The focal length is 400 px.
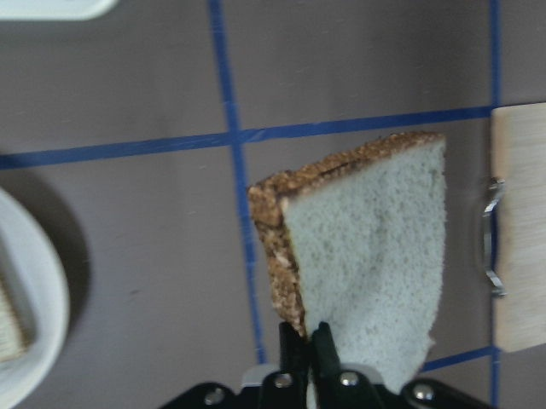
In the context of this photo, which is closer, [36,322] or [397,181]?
[397,181]

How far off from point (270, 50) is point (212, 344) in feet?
0.791

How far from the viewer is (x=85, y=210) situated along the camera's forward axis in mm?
289

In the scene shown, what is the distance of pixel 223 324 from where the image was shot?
0.331 m

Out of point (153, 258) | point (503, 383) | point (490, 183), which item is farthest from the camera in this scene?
point (503, 383)

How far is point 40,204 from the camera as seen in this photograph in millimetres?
281

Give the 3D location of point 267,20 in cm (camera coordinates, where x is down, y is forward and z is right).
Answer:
(-13.8, 29.5, -0.5)

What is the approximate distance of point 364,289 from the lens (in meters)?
0.162

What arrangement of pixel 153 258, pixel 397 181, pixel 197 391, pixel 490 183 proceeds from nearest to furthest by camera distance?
1. pixel 197 391
2. pixel 397 181
3. pixel 153 258
4. pixel 490 183

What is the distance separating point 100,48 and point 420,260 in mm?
246

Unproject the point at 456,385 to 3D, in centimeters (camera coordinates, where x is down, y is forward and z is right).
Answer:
(18.5, 40.4, 18.6)

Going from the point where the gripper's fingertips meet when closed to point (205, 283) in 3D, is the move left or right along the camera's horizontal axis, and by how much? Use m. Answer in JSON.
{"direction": "left", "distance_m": 0.068}

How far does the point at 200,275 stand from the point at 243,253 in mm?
38

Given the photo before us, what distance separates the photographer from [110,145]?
0.935ft

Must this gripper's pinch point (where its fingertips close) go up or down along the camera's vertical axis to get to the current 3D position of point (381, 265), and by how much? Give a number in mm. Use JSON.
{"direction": "up", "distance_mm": 32}

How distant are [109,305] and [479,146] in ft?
1.123

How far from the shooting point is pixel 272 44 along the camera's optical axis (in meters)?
0.299

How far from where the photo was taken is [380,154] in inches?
6.10

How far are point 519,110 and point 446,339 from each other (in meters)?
0.225

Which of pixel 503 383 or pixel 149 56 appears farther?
pixel 503 383

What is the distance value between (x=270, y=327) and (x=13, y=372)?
19.7 centimetres

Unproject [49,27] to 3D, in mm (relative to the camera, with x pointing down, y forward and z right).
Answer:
(-118, 262, -150)

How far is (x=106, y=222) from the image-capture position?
0.965ft

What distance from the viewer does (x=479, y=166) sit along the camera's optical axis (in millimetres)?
362

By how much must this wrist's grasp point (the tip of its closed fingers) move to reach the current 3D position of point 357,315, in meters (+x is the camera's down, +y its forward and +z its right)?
(-0.012, 0.003, 0.022)

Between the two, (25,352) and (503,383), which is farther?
(503,383)

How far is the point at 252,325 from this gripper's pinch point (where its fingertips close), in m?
0.186
